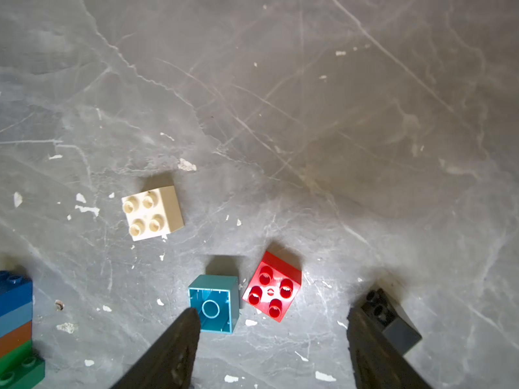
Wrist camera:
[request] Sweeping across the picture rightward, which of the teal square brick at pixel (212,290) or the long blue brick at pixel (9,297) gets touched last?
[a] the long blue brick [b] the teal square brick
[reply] b
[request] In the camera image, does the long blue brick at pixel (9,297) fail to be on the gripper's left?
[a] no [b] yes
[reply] a
